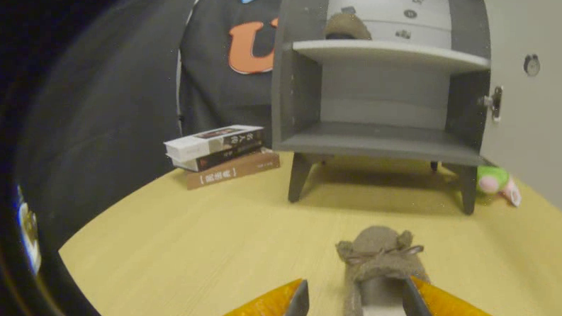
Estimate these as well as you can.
Q: I'm trying to tell which is farther from the camera, the point at x=195, y=111 or the tabletop @ x=190, y=254.
[A] the tabletop @ x=190, y=254
[B] the point at x=195, y=111
A: [B] the point at x=195, y=111
Q: How far back from the lens is the point at x=196, y=274?
[A] 372 mm
[B] 166 mm
[C] 248 mm
A: [C] 248 mm
Q: What depth would a depth sensor at the camera report for the point at x=309, y=144?
[A] 329 mm
[B] 555 mm
A: [A] 329 mm
Q: What is the distance between the camera and the point at x=261, y=115?
[A] 458 mm
[B] 977 mm
[C] 314 mm
[D] 669 mm
A: [B] 977 mm
Q: So how much further back is the point at x=493, y=220 than the point at x=457, y=309, then?
[A] 647 mm
[B] 1207 mm
[C] 186 mm
[D] 347 mm
A: [C] 186 mm
Q: For this image, determine the depth of the point at x=276, y=101.
[A] 564 mm
[B] 1627 mm
[C] 332 mm
[D] 958 mm
A: [C] 332 mm
Q: What is the distance between the tabletop @ x=190, y=254 and the point at x=195, y=111, measured point to point?
[A] 480 mm
[B] 949 mm
A: [B] 949 mm
